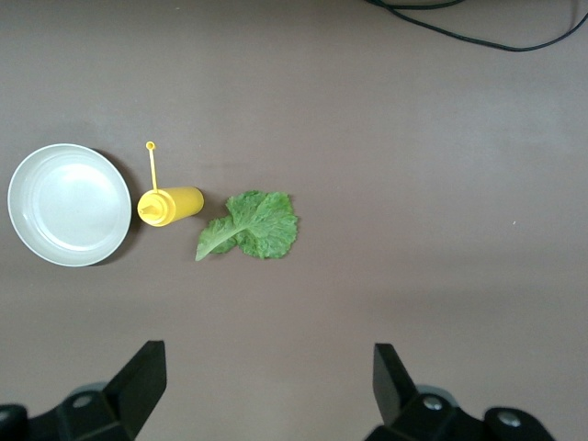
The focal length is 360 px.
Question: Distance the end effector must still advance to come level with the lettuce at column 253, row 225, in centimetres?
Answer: That'd be 40.9 cm.

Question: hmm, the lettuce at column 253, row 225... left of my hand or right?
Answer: For the lettuce at column 253, row 225, it's left.

